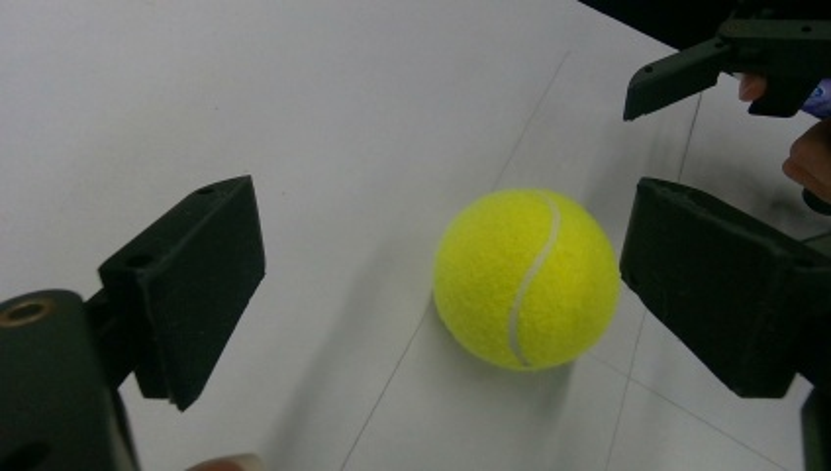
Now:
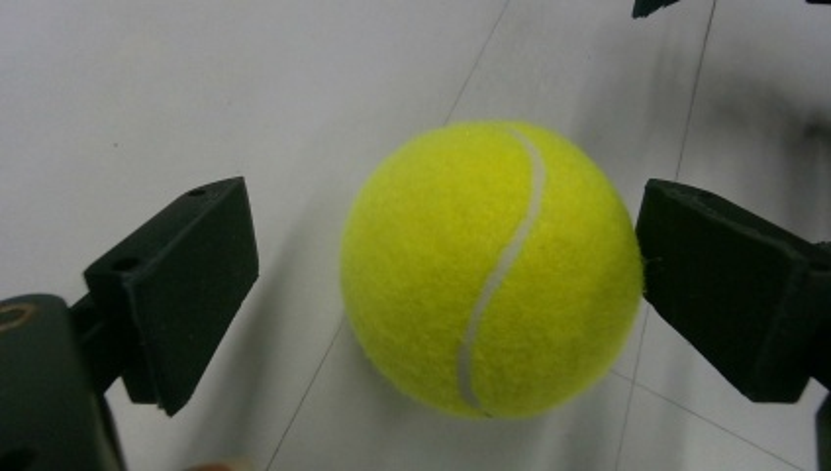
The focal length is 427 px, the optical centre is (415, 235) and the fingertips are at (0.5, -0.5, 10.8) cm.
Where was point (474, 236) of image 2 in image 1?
[520, 249]
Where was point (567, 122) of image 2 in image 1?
[581, 190]
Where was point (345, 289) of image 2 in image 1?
[441, 282]
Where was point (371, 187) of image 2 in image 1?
[457, 224]
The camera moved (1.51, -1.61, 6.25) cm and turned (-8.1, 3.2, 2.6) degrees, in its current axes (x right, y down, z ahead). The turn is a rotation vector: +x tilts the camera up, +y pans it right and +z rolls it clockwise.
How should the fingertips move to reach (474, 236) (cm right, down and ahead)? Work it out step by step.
In image 1: (520, 249)
Lens distortion: small
With the camera's turn undone = (520, 249) rotated by (8.1, -3.2, -2.6) degrees = (495, 184)
Parallax in y = 184 - 236 = -52 px
Pixels from centre = 184 - 235 = -51 px
Depth = (focal length · move down - pixels from centre · move ahead) / parallax = (427 · (-1.61) - (-51) · 6.25) / (-52) = (-687.47 - (-318.75)) / (-52) = -368.72 / (-52) = 7.1 cm
Right of the camera = (x - centre x) · depth / focal length = (474 - 415) · 7.1 / 427 = 1.0 cm
Down from the camera = (y - centre y) · depth / focal length = (236 - 235) · 7.1 / 427 = 0.0 cm
Offset = (right, down, depth) - fingertips = (1.0, 0.0, 7.1) - (0.5, -0.5, 10.8) = (0.5, 0.5, -3.7) cm
Is that point where the fingertips would close? maybe
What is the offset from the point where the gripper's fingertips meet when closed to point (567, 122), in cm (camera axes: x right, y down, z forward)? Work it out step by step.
In image 1: (581, 190)
Lens distortion: small
With the camera's turn undone = (581, 190) rotated by (8.1, -3.2, -2.6) degrees = (554, 122)
Parallax in x = 554 - 567 = -13 px
Pixels from centre = 554 - 415 = 139 px
Depth = (focal length · move right - pixels from centre · move ahead) / parallax = (427 · 1.51 - 139 · 6.25) / (-13) = (644.77 - 868.75) / (-13) = -223.98 / (-13) = 17.2 cm
Right of the camera = (x - centre x) · depth / focal length = (567 - 415) · 17.2 / 427 = 6.1 cm
Down from the camera = (y - centre y) · depth / focal length = (122 - 235) · 17.2 / 427 = -4.6 cm
Offset = (right, down, depth) - fingertips = (6.1, -4.6, 17.2) - (0.5, -0.5, 10.8) = (5.6, -4.1, 6.4) cm
Is that point where the fingertips would close? no
